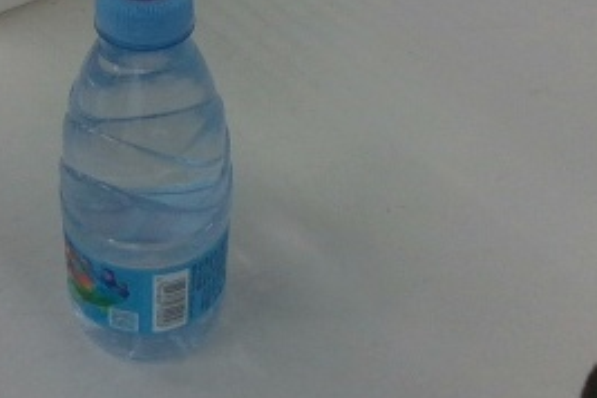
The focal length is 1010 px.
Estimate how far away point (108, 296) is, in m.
0.37
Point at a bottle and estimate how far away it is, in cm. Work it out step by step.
Location: (144, 126)
Endpoints: (61, 159), (229, 159)
Apparent size = 229 - 61 = 168 px
True size ≈ 5.8 cm
Distance from the camera = focal length * true size / apparent size = 1010 * 5.8 / 168 = 34.9 cm
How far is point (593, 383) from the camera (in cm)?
11.3
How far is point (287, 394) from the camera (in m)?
0.41
